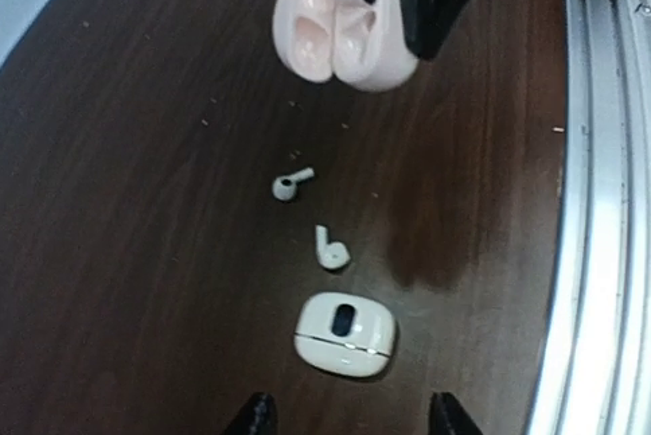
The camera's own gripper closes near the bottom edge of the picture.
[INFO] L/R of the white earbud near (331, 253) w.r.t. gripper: left
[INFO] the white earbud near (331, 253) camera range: 27.2 centimeters
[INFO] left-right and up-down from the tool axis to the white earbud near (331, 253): left: 1.3 centimeters, down: 6.6 centimeters
